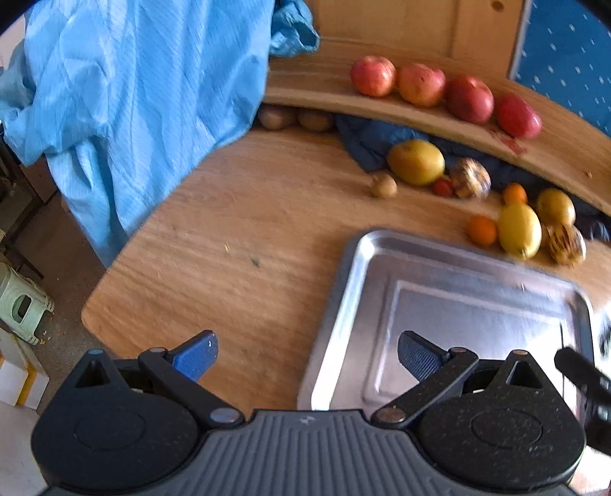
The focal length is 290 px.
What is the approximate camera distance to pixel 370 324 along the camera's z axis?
9.08 inches

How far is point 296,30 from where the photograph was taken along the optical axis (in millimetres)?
304

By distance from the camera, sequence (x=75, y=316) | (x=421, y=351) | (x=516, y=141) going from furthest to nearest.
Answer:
(x=75, y=316), (x=516, y=141), (x=421, y=351)

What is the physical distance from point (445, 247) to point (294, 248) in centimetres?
15.0

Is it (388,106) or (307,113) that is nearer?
(388,106)

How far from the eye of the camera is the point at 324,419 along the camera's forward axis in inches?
2.34

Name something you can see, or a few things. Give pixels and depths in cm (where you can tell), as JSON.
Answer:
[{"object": "hanging blue cloth", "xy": [125, 95], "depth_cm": 21.7}, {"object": "stool", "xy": [22, 301]}]

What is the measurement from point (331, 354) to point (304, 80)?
15.28 inches

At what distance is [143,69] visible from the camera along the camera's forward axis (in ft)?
0.749

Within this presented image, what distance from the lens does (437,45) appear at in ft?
0.942

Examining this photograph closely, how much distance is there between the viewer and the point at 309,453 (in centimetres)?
4.9

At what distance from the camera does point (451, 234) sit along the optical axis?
0.924ft

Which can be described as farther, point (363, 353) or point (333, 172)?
point (333, 172)

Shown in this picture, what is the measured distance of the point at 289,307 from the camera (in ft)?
0.797

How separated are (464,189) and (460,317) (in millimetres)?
154

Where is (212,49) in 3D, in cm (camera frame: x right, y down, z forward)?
(-12.8, -28.8, 28.2)

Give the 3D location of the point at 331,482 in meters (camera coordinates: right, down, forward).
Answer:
(0.004, 0.040, 0.041)

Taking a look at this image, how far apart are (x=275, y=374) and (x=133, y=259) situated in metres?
0.205
